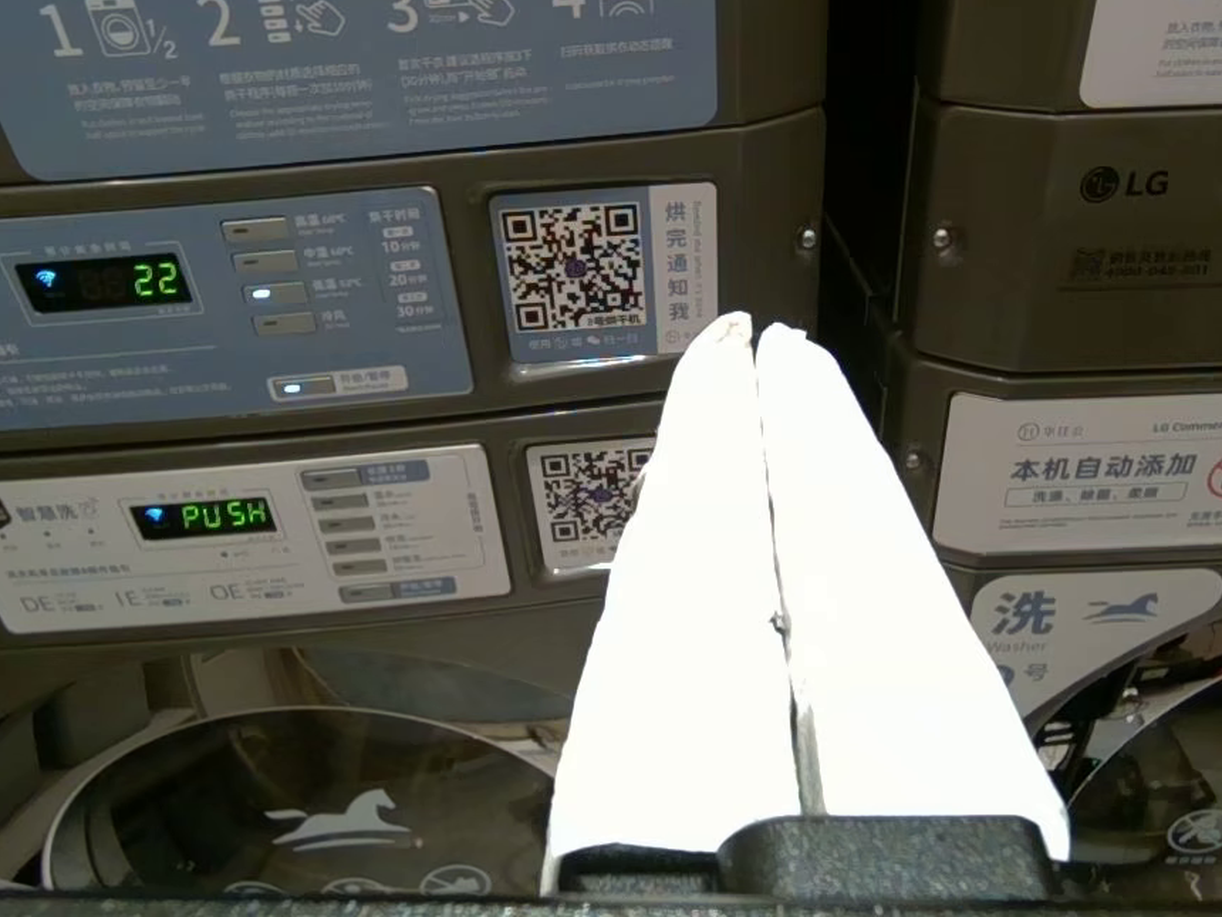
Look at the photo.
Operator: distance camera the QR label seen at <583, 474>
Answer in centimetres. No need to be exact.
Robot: Around 50 cm.
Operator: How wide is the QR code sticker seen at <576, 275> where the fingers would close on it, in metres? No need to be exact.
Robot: About 0.06 m across.
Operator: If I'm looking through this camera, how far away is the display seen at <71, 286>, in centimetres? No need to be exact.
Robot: 41 cm.
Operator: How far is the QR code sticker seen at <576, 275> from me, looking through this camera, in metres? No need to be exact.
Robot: Maybe 0.43 m.
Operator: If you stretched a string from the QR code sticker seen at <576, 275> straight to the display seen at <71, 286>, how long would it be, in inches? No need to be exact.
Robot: Straight line: 9 in.
